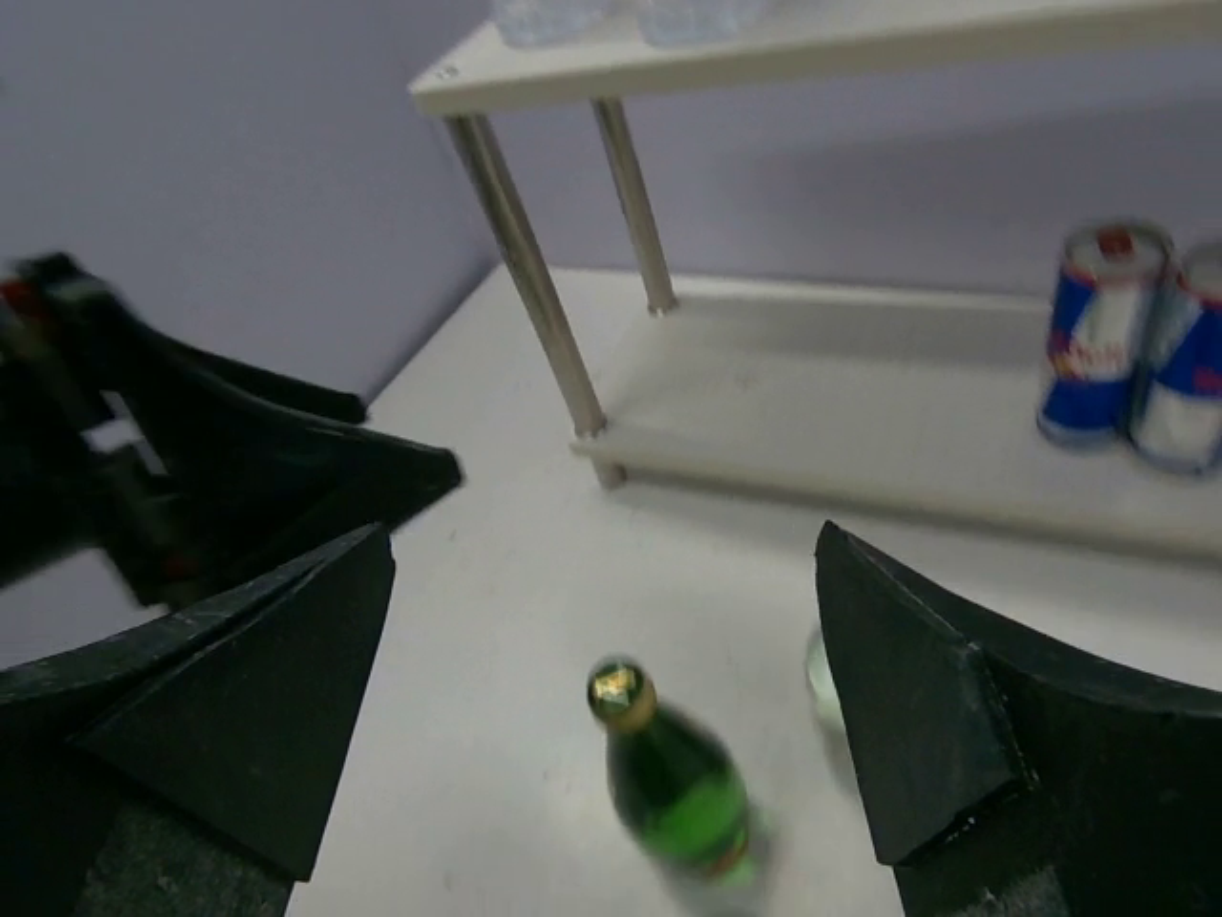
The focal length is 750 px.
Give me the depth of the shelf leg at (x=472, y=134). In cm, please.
About 43.0 centimetres
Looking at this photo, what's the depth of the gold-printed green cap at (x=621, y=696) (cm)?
About 31.0 centimetres
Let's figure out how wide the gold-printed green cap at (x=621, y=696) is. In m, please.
About 0.028 metres
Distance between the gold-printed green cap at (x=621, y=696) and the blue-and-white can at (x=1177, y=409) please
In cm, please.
About 34.5 centimetres
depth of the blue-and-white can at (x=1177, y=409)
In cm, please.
About 40.9 centimetres
